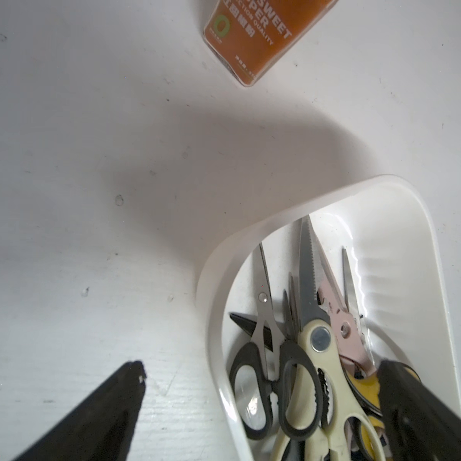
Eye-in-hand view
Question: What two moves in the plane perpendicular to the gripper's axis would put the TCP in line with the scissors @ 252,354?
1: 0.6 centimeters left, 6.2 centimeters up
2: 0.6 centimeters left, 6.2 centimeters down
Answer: 2

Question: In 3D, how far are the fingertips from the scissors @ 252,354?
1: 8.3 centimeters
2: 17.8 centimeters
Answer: 1

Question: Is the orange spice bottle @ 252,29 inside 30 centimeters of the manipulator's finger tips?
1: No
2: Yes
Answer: 2

